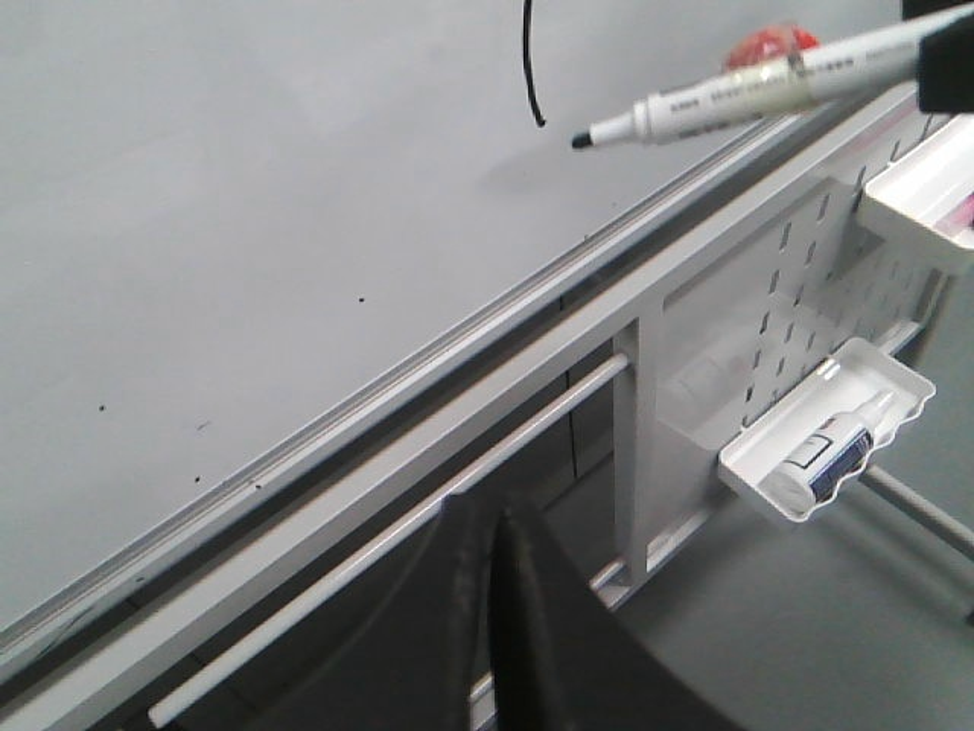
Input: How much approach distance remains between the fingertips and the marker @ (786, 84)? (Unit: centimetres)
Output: 11.8 centimetres
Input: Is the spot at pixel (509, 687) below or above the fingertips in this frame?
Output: below
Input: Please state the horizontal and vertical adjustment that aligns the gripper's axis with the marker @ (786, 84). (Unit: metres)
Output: 0.083 metres to the right, 0.063 metres up
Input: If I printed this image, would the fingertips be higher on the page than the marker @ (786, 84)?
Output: no
